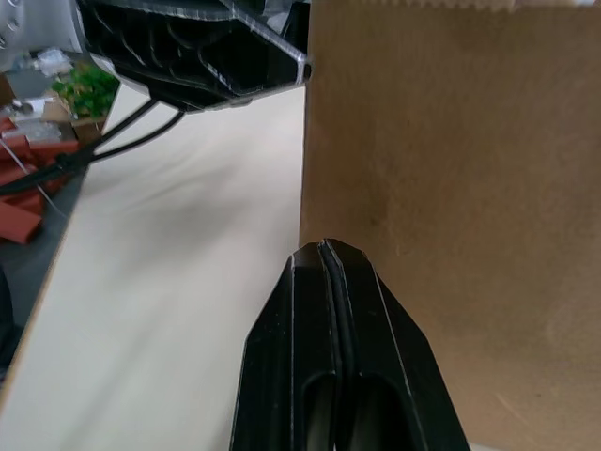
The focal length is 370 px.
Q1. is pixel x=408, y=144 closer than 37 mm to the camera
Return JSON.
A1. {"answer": false}

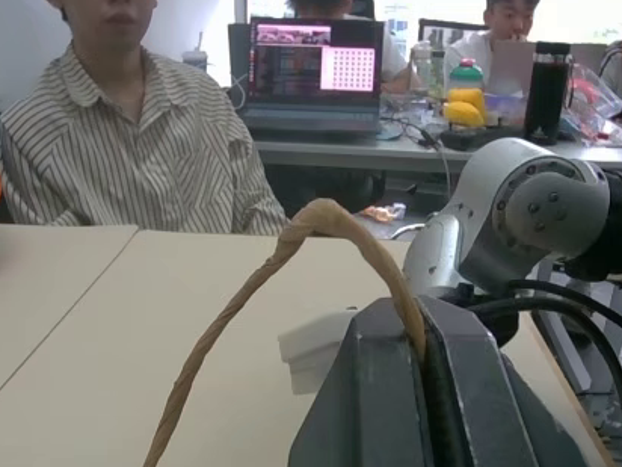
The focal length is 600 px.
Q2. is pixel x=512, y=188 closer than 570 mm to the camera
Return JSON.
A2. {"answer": true}

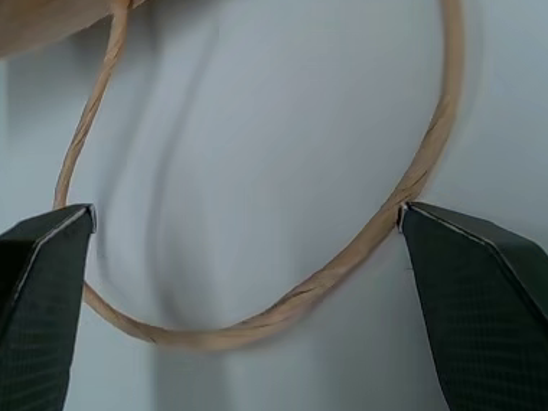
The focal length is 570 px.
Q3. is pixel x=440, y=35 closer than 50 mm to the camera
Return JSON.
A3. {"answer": false}

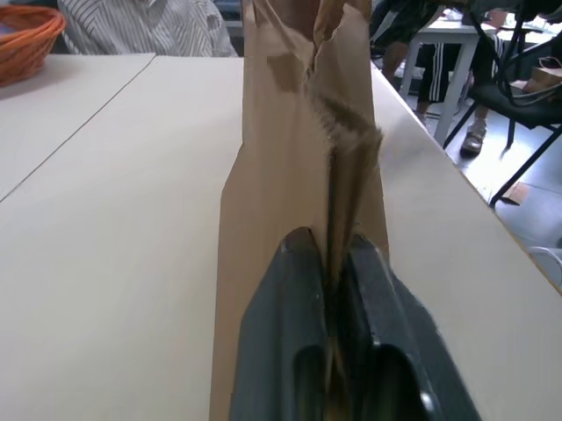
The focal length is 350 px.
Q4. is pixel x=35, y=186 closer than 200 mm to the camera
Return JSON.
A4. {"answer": false}

